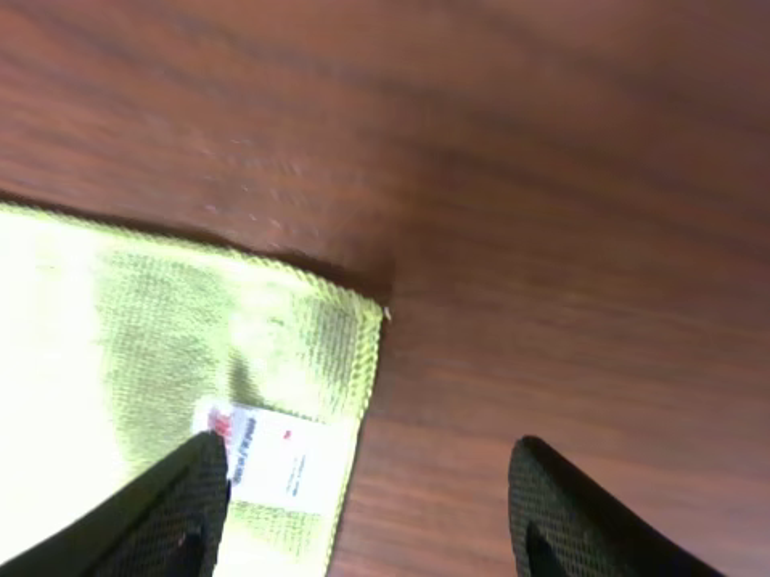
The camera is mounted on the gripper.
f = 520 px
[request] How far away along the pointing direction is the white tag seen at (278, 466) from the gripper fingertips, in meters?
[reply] 0.033
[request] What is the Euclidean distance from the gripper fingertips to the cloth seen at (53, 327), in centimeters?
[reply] 9.1
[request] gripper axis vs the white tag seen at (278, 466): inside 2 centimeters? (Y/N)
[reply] N
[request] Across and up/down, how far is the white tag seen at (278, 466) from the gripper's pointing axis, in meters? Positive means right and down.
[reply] -0.023, 0.030
